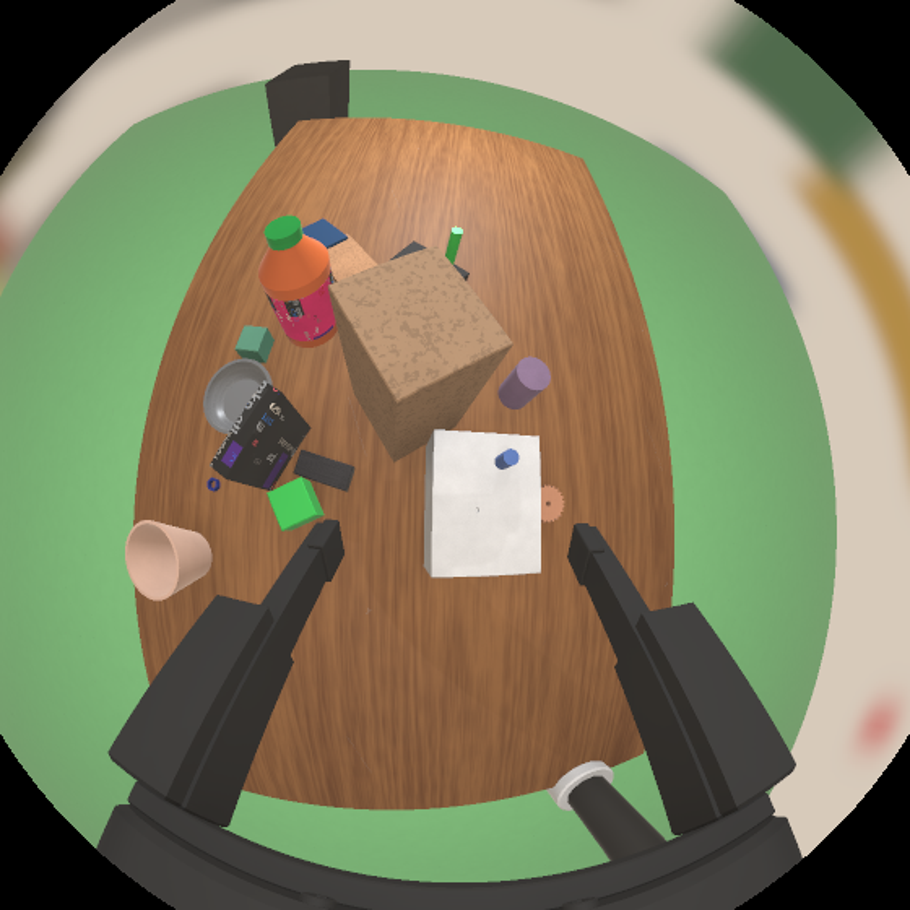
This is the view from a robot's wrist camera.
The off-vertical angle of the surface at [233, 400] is 89 deg.
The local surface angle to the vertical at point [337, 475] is 90 deg.
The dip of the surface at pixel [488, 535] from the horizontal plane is 0 deg.
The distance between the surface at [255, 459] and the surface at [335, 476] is 8.0 cm.
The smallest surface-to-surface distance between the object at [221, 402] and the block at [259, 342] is 0.6 cm.
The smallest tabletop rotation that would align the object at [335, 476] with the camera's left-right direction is 15 deg.
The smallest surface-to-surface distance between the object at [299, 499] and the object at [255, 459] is 0.9 cm.
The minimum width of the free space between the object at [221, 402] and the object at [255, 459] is 2.5 cm.
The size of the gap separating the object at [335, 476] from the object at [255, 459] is 0.8 cm.
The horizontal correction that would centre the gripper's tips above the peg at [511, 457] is 8.5 cm.
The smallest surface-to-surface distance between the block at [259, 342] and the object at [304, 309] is 1.4 cm.
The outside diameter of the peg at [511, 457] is 1.3 cm.
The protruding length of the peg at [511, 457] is 2.3 cm.
